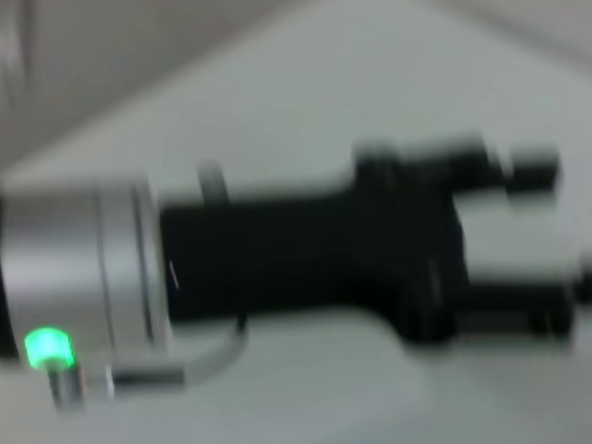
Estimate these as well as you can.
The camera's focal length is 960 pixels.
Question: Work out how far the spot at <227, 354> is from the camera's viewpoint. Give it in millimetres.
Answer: 515 millimetres.

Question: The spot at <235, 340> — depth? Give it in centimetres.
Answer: 52.3 centimetres.

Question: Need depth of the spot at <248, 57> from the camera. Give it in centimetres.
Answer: 78.4 centimetres.

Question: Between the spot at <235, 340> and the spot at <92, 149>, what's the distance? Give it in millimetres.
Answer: 291 millimetres.

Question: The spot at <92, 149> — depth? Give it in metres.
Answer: 0.758 metres.

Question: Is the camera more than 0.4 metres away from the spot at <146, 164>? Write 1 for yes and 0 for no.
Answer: 1

